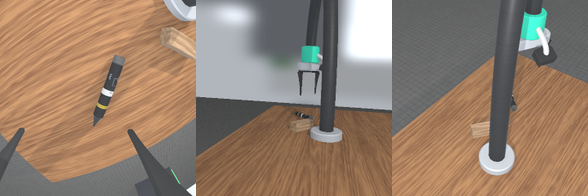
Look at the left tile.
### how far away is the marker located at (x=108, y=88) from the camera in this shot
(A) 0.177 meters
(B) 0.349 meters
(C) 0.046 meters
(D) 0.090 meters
A

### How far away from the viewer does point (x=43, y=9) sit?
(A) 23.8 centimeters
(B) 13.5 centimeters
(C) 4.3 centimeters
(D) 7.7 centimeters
B

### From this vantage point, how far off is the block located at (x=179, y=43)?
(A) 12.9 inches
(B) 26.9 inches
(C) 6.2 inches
C

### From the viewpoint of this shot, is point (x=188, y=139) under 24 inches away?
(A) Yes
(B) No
B

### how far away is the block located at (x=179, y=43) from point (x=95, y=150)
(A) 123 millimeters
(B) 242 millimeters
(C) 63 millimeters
B

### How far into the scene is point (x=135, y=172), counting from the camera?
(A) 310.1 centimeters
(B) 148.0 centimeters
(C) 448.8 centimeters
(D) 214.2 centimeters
B

